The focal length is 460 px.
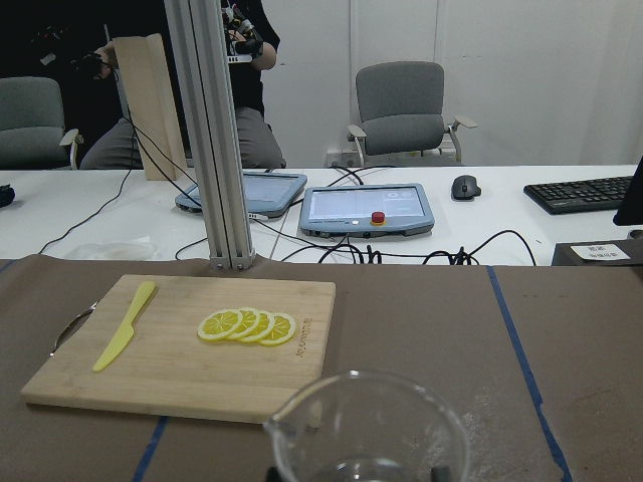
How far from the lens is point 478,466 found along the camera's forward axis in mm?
434

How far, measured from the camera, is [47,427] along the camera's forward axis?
49.4 centimetres

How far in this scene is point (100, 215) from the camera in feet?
3.889

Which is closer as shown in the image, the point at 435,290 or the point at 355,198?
the point at 435,290

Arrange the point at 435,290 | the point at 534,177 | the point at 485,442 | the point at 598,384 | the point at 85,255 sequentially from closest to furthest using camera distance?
the point at 485,442 < the point at 598,384 < the point at 435,290 < the point at 85,255 < the point at 534,177

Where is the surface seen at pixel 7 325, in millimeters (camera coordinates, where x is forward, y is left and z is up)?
(647, 440, -121)

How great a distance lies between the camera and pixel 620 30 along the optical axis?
220.4cm

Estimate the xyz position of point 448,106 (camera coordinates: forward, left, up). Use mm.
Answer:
(2462, -667, 703)

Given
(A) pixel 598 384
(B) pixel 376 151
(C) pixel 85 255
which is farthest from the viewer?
(B) pixel 376 151

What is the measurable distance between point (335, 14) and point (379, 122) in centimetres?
57.9

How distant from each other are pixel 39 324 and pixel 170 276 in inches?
7.26

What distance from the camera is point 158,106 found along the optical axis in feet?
4.181

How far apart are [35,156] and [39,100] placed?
28.0 centimetres

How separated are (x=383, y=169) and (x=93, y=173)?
2.960ft

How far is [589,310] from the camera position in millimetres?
618

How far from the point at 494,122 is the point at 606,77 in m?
0.564

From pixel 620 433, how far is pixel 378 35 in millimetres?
2221

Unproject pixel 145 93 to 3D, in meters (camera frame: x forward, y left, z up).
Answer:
(1.257, 0.481, 0.394)

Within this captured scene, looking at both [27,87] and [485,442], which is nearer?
[485,442]

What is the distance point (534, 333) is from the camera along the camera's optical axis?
23.09 inches

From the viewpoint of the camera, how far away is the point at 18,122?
7.800 feet

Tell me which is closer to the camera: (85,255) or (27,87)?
(85,255)

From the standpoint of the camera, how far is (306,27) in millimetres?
2322
